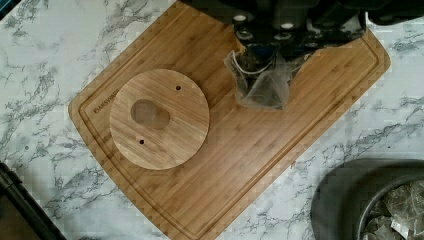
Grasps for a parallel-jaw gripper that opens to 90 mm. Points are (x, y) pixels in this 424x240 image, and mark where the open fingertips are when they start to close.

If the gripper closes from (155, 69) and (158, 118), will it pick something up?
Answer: No

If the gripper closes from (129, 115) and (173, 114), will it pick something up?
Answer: Yes

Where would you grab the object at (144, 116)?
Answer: [[142, 133], [160, 97]]

